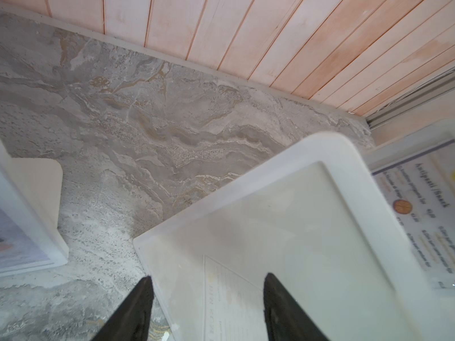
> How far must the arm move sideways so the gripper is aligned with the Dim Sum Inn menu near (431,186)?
21.4 cm to the right
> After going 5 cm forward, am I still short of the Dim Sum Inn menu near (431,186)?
Yes
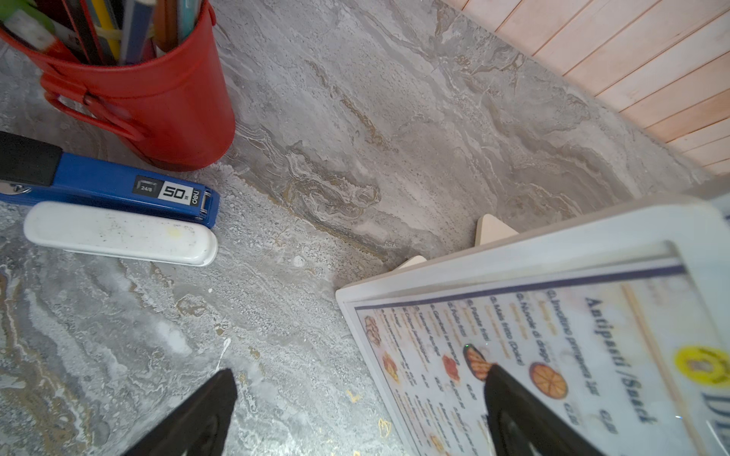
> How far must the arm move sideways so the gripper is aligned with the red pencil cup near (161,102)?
11.4 cm to the left
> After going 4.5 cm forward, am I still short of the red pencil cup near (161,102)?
Yes
